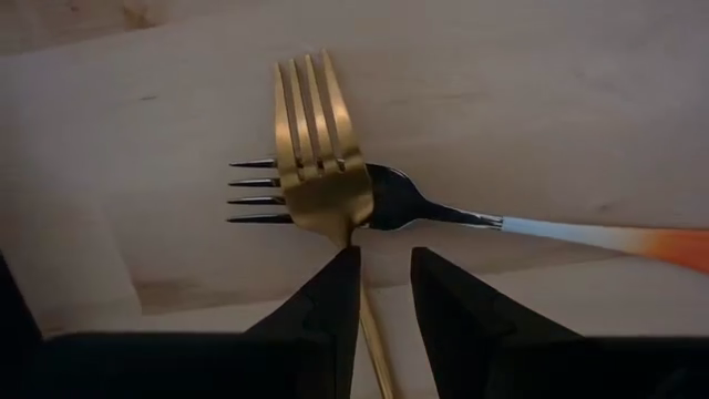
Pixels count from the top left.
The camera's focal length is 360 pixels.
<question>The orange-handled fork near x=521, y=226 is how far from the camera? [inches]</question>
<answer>About 4.7 in.</answer>
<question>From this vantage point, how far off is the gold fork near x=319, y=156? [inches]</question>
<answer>It's 4.0 in away.</answer>
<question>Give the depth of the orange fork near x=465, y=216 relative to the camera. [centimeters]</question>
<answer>It's about 11.7 cm away.</answer>
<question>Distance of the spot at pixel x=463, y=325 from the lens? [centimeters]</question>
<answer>About 6.8 cm from the camera.</answer>
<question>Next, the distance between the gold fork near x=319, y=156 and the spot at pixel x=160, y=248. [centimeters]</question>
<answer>About 6.9 cm apart.</answer>
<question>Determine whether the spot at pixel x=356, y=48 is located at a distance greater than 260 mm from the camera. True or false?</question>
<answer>false</answer>
